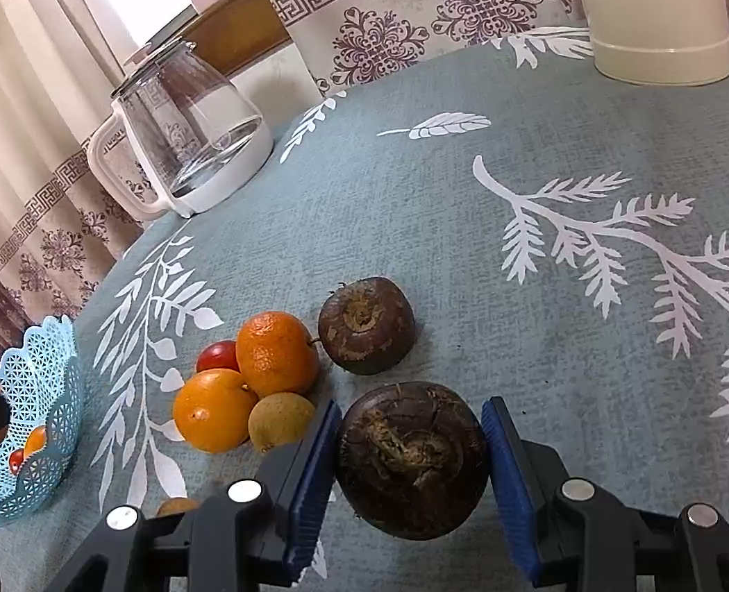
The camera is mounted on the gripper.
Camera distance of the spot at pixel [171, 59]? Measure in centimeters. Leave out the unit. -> 38.4
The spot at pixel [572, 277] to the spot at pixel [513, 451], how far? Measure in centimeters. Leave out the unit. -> 9.5
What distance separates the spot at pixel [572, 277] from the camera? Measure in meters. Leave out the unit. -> 0.157
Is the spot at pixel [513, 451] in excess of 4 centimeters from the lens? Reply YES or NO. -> YES
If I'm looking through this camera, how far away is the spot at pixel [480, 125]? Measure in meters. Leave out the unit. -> 0.276
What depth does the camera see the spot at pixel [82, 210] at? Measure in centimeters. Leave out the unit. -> 72.0
